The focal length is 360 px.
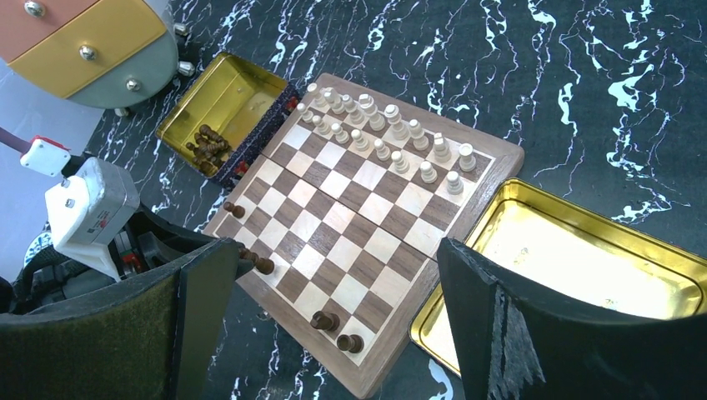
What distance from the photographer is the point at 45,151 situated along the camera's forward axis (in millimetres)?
217

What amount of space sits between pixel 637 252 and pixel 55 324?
374mm

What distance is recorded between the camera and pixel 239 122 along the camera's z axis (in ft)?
1.811

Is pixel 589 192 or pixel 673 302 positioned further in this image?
pixel 589 192

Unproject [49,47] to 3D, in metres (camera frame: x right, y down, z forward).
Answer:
(-0.442, -0.227, 0.519)

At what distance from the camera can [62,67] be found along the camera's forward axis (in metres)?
0.545

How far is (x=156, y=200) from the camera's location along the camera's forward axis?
22.06 inches

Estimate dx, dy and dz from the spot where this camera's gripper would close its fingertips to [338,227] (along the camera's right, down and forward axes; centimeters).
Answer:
(-1.0, 0.9, 24.7)

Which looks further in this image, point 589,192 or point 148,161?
point 148,161

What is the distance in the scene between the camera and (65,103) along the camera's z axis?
698 mm

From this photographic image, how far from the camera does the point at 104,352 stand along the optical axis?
7.0 cm

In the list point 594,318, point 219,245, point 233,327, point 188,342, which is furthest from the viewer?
point 233,327

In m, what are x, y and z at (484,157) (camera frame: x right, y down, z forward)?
(0.132, -0.047, 0.366)

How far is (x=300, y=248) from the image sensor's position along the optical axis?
40.3 cm

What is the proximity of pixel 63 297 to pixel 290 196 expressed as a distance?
0.237 m

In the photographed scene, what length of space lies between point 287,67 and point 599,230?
18.60 inches

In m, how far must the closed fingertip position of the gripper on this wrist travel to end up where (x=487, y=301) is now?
0.069

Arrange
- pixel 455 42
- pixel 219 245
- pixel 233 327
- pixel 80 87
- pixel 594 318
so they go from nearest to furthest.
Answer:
pixel 594 318 → pixel 219 245 → pixel 233 327 → pixel 455 42 → pixel 80 87

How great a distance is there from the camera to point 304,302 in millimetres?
377

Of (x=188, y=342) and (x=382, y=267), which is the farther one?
(x=382, y=267)

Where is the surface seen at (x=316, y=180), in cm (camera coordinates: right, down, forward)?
(-4.5, -2.8, 43.1)

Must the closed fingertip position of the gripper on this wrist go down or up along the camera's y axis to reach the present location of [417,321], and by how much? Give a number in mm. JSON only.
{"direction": "down", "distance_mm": 91}

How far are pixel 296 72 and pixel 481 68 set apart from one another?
27.4cm

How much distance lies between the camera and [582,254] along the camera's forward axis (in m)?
0.320

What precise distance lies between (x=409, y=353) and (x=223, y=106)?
462 millimetres

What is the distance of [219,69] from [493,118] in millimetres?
416

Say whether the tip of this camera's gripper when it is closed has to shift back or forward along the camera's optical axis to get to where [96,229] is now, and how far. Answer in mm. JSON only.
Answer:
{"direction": "forward", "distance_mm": 67}
